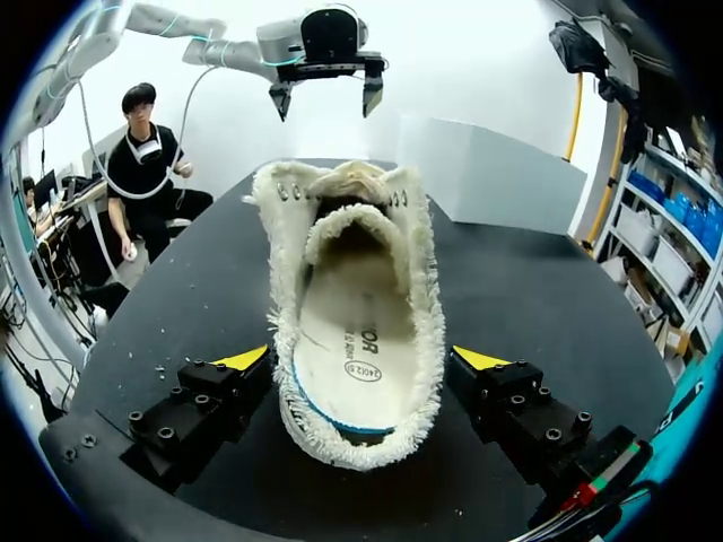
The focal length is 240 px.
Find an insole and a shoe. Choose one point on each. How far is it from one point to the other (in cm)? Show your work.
Insole: pixel (355, 360), depth ≈ 10.2 cm
Shoe: pixel (357, 316), depth ≈ 13.1 cm
Gap across the image ≈ 1.4 cm
Depth gap = 13.1 - 10.2 = 2.9 cm
Distance = √(gap across the image² + depth gap²) = √(1.4² + 2.9²) = 3.2 cm
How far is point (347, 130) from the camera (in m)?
1.294
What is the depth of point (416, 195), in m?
0.111
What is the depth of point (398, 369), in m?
0.101
